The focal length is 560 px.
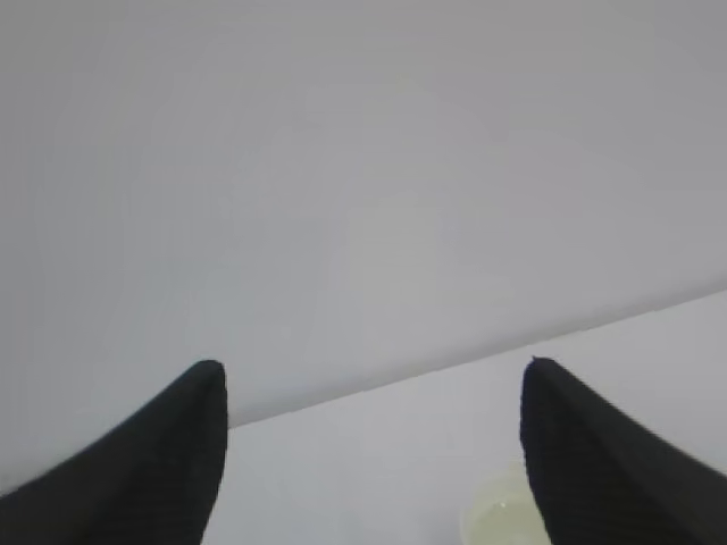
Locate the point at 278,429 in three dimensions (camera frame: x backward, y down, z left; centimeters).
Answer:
(-55.9, 17.6, 8.5)

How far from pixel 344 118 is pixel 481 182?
14.6cm

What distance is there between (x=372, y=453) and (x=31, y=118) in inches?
15.26

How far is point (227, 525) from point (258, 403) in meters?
0.14

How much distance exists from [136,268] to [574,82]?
0.41 m

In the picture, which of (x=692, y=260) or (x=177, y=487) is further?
(x=692, y=260)

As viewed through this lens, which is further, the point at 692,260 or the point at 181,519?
the point at 692,260

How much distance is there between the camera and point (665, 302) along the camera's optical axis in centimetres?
65.2

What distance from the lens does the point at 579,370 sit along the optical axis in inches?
22.20

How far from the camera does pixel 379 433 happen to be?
535mm

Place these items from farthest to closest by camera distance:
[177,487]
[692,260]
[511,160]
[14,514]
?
[692,260]
[511,160]
[177,487]
[14,514]

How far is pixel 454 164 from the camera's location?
49.8cm

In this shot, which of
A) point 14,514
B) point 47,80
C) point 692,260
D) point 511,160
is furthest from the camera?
point 692,260

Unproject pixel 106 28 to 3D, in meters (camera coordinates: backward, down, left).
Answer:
(-0.374, -0.149, 0.171)

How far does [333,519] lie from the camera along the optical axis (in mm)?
463

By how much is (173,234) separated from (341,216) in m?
0.14

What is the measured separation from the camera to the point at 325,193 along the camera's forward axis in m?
0.48

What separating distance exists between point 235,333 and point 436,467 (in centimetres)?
22.4

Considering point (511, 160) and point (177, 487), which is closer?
point (177, 487)

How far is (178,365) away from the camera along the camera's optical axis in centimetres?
54.7

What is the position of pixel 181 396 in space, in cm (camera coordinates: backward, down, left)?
(-9.7, 2.5, 3.1)

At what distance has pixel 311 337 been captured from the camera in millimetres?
566

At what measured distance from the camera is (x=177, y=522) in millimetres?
88
